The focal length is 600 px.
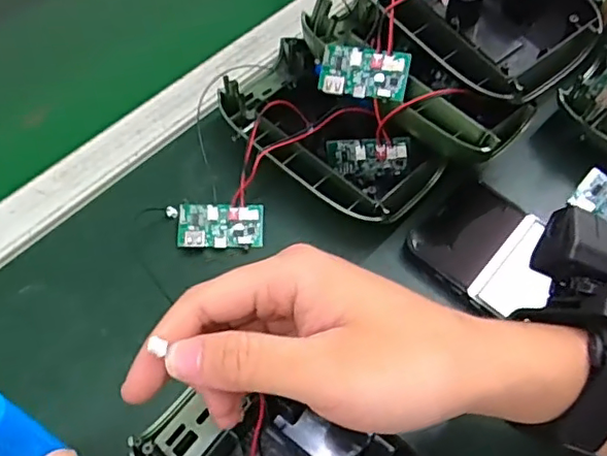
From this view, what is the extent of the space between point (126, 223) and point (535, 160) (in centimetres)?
29.9

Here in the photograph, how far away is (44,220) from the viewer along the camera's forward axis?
0.40 meters

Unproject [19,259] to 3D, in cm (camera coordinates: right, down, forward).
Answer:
(-18.2, 2.0, 39.0)

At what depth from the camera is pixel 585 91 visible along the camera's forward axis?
0.41 m

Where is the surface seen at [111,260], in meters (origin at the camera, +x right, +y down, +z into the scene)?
(-0.124, 0.021, 0.392)

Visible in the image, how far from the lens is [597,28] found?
356mm

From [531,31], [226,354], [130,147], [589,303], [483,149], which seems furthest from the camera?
[130,147]

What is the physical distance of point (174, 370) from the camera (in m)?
0.23

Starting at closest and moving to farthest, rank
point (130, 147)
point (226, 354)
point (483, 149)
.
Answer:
1. point (226, 354)
2. point (483, 149)
3. point (130, 147)

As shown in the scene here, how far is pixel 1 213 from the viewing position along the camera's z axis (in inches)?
16.19

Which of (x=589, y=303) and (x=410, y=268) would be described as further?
(x=410, y=268)

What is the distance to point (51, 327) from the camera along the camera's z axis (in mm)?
368

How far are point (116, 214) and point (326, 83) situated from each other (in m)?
0.17

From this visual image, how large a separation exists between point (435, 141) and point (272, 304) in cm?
19.7

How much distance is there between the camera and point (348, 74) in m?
0.37

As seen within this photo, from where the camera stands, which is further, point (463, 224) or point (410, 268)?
point (463, 224)

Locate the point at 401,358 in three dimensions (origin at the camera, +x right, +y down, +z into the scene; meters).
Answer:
(0.036, 0.047, 0.218)

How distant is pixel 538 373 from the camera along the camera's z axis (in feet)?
0.78

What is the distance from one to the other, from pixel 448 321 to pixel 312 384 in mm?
61

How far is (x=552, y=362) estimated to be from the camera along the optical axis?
0.24 metres

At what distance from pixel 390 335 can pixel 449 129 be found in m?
0.19

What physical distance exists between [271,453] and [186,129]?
243mm
